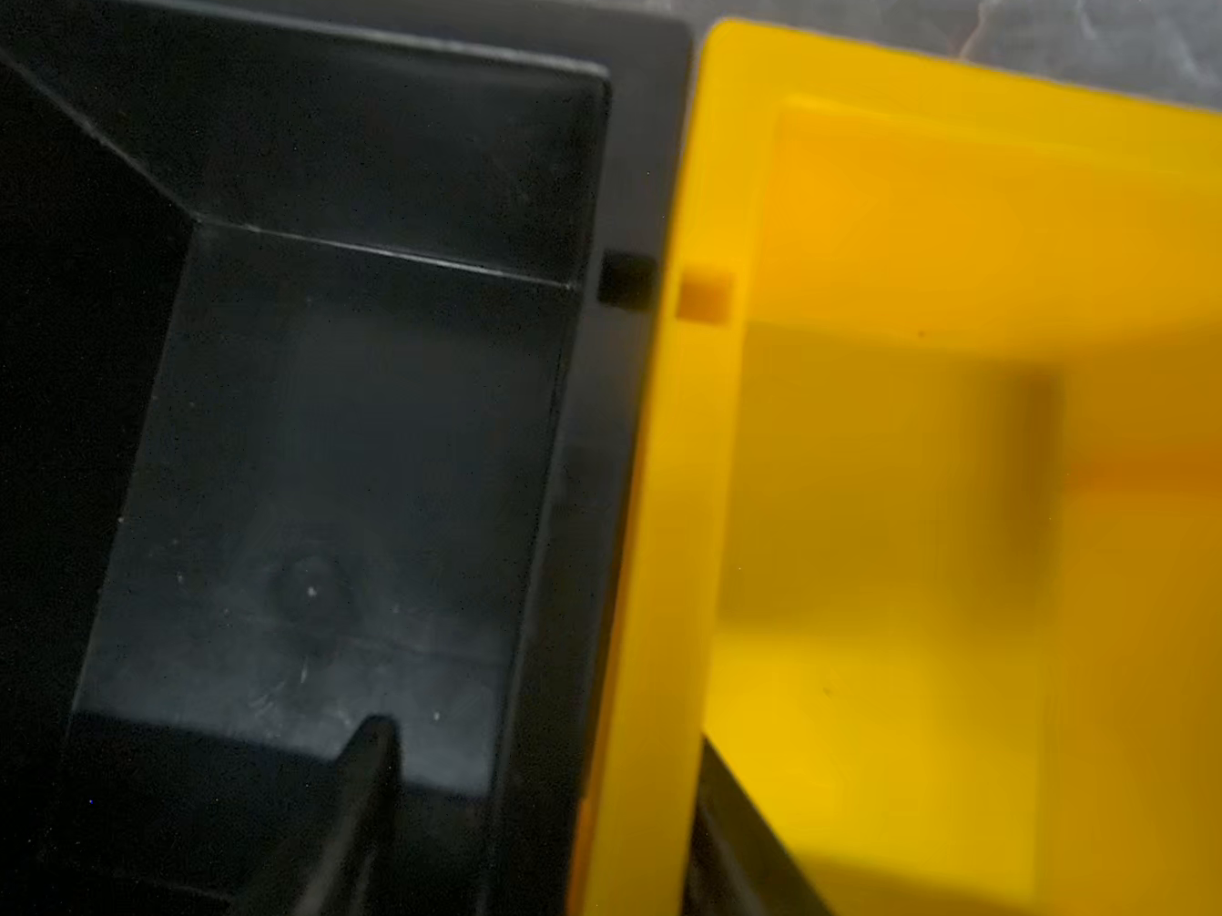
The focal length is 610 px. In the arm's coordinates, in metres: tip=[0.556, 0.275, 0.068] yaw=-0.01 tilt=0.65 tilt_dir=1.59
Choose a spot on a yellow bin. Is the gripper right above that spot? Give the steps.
Yellow bin: pixel (1033, 603)
Spot straight below the gripper: (524, 746)
Offset right in the image ≈ 0.113 m
Offset up in the image ≈ 0.014 m
Image right, in the arm's axes = (cos(yaw), sin(yaw)) = (cos(-0.01), sin(-0.01)) = (1.000, -0.010)
Image up, in the arm's axes = (-sin(yaw), cos(yaw)) = (0.010, 1.000)
Move = offset right × image right + offset up × image up = 0.113 × (1.000, -0.010) + 0.014 × (0.010, 1.000) = (0.113, 0.013) m
New position = tip + move = (0.556, 0.275) + (0.113, 0.013) = (0.669, 0.288) m
Distance to move = √(0.113² + 0.013²) = 0.114 m
Lined up (within 0.02 m)? 0.114 ≥ 0.02, so no
